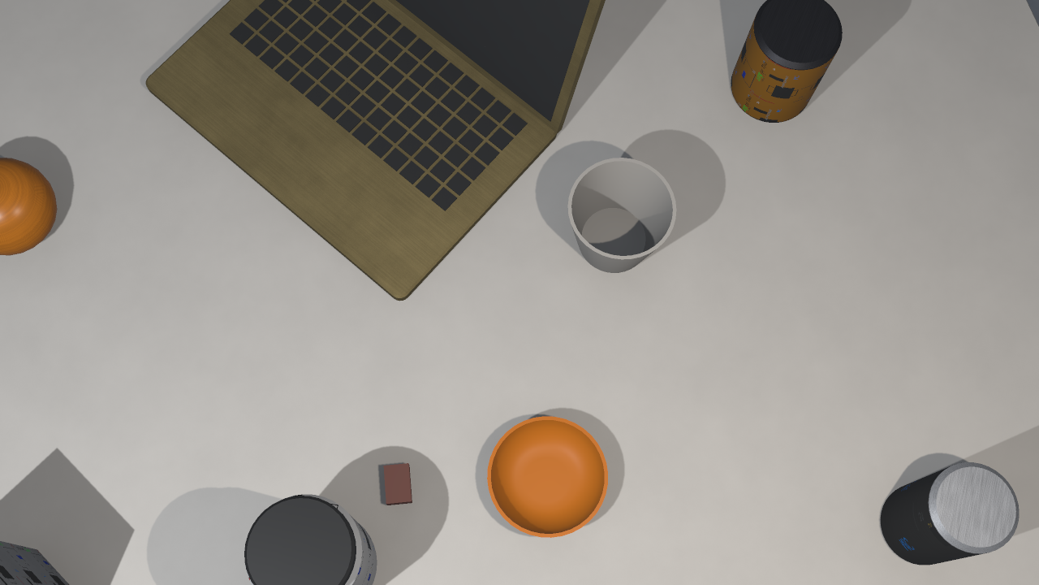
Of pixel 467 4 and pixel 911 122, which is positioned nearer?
pixel 467 4

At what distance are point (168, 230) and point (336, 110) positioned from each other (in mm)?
181

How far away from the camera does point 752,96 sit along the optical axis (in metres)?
1.047

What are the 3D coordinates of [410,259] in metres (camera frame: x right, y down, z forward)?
(-0.094, -0.028, 1.022)

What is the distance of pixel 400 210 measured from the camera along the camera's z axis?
1.035m

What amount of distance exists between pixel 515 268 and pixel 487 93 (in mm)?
164

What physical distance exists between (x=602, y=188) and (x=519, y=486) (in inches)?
10.29

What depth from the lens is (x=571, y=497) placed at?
97.3cm

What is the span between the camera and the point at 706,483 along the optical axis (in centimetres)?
98.2

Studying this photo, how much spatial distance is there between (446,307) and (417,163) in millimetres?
132

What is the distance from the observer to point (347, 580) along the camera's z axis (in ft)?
2.726

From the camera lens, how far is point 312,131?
1.056 metres

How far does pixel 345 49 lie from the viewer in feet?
3.539

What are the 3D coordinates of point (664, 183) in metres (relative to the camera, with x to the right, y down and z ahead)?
(0.120, -0.090, 0.978)

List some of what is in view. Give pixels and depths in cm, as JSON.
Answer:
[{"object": "laptop", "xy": [382, 111], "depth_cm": 106.1}, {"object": "can", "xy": [950, 515], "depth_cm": 85.7}]

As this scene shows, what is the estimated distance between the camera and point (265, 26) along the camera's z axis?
1.084m

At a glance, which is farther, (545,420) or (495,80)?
(495,80)
